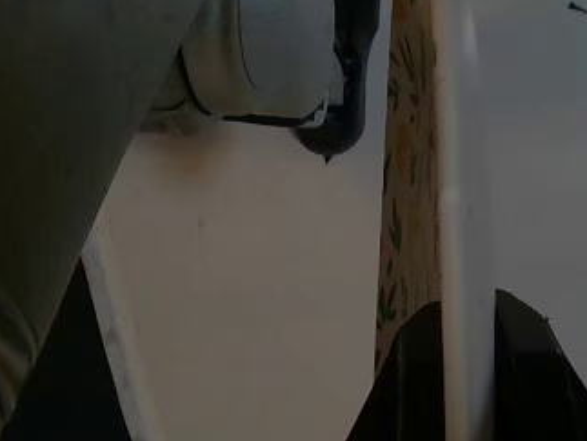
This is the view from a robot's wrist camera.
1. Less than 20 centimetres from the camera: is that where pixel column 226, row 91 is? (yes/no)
No.
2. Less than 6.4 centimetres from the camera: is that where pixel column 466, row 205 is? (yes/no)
No.
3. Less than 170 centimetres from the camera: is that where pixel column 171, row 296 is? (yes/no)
Yes.
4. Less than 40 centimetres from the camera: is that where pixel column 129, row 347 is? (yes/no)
No.
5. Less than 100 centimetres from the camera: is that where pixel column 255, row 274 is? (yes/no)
Yes.
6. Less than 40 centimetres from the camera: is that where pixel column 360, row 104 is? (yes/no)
No.
